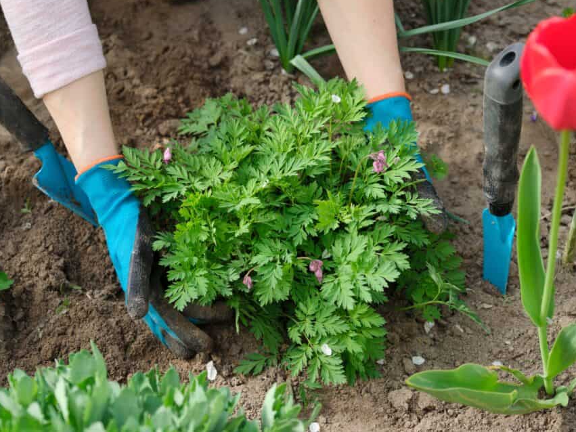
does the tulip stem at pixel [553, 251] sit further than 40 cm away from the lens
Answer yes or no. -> yes
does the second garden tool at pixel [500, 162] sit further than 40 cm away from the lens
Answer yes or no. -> yes
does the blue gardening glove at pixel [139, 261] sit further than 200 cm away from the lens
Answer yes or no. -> no
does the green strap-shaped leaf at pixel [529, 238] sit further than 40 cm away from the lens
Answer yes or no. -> yes
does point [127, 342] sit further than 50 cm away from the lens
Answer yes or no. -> yes
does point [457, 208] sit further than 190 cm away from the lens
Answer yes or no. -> no
